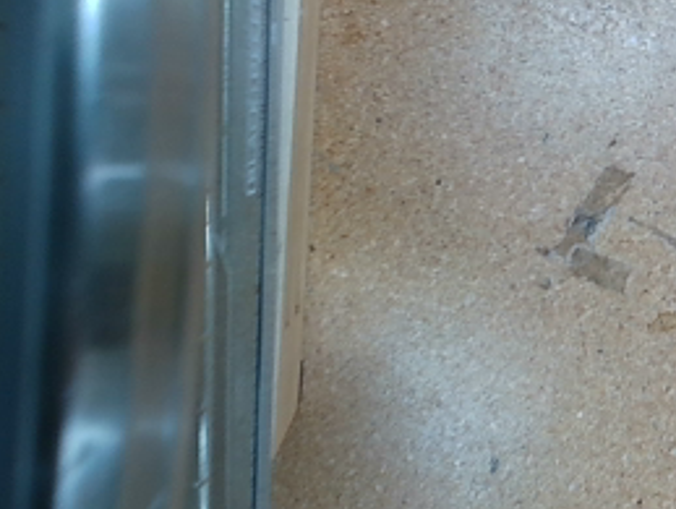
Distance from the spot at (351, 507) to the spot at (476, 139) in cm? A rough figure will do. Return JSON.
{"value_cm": 16}

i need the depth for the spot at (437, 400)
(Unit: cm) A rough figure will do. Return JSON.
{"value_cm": 33}

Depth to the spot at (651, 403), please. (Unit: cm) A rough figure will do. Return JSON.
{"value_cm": 32}

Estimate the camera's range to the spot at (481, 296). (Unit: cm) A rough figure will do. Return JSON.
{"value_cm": 32}

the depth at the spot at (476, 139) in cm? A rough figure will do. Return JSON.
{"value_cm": 31}

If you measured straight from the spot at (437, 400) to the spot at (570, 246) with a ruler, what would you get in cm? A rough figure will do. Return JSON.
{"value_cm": 8}

